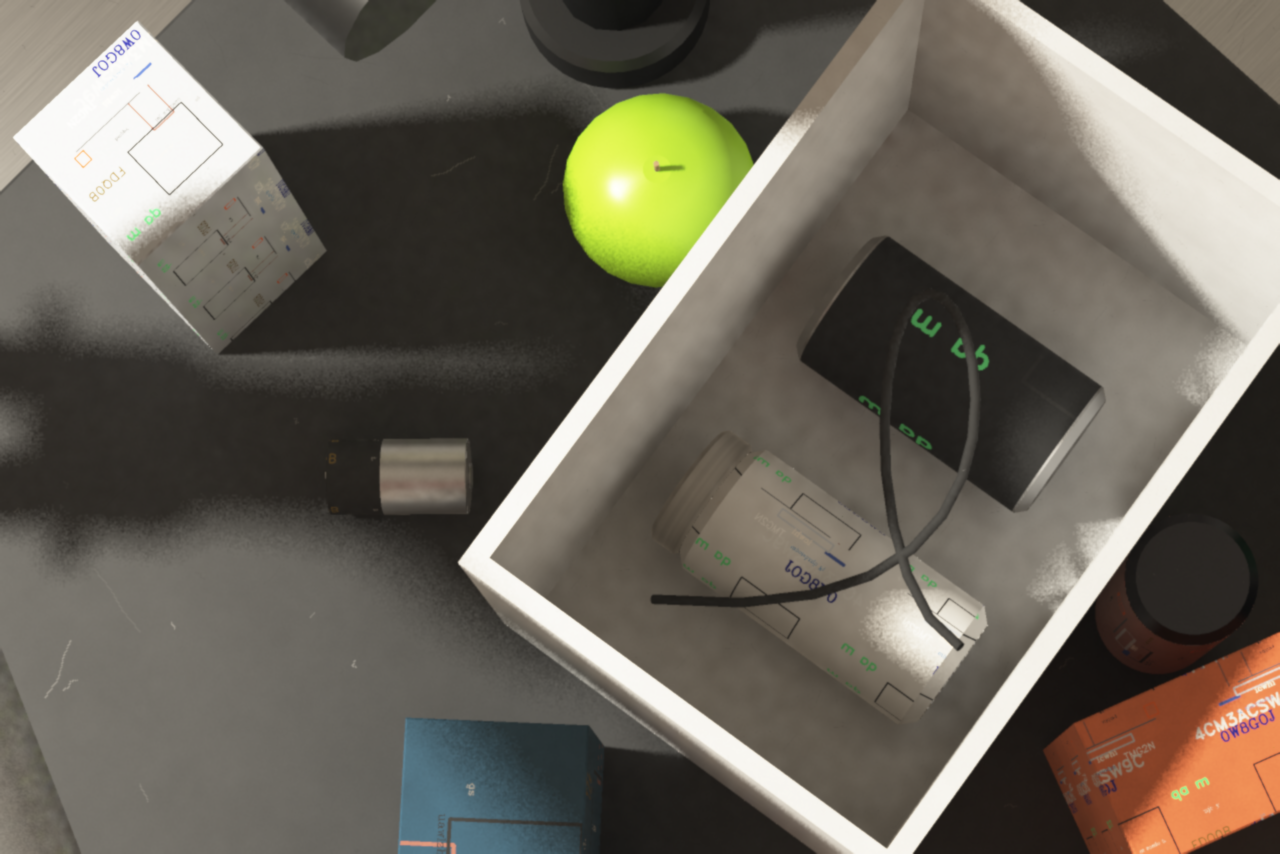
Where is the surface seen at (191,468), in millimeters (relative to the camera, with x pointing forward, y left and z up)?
(1497, 199, -18)

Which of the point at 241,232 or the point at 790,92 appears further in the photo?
the point at 790,92

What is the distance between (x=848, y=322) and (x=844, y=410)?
6.9 cm

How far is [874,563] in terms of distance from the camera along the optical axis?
1417 millimetres

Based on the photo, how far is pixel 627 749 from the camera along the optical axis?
1.470 m

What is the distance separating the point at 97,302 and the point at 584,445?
316 mm

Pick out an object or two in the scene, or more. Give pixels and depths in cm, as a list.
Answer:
- battery [399, 476]: 146.0 cm

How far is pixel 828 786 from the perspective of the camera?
4.792 ft

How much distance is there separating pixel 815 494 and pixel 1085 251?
0.174 meters

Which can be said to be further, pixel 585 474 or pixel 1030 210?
pixel 1030 210

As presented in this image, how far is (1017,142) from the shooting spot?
1.437 metres

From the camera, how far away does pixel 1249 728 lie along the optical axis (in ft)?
4.286

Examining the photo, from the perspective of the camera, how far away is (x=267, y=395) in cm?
150.1

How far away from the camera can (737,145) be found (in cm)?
145.2

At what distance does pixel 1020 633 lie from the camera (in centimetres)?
146.8

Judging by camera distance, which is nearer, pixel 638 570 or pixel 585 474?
pixel 585 474

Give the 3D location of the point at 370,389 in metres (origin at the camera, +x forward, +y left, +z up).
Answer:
(1.500, 0.120, 0.017)

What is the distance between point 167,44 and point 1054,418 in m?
0.439
